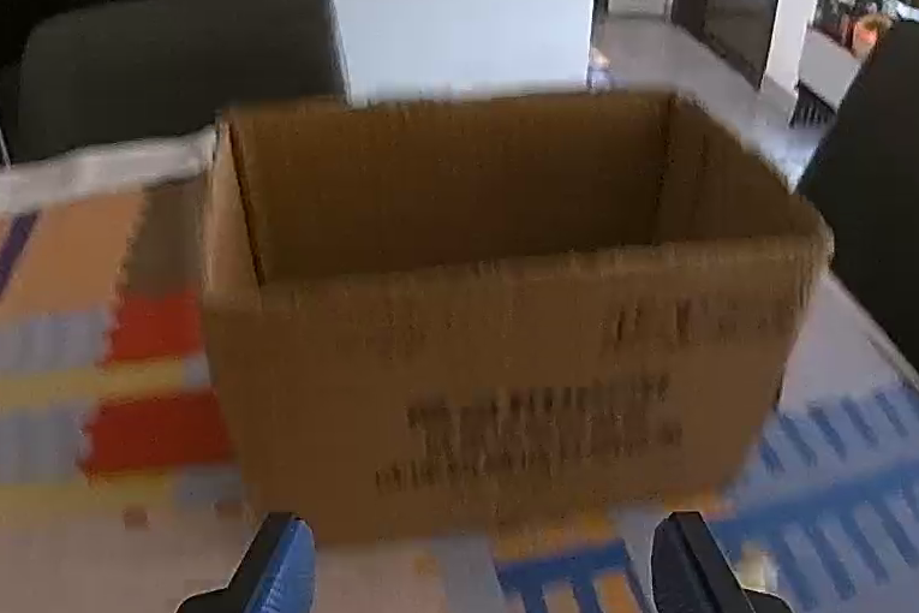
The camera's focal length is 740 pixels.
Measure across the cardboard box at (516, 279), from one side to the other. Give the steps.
True size ≈ 19.9 cm
Edge pixels: (509, 98), (526, 519)
Size in pixels = √((526 − 509)² + (519 − 98)²) = 421 px
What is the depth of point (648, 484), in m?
0.332
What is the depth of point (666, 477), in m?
0.331
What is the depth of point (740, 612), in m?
0.085
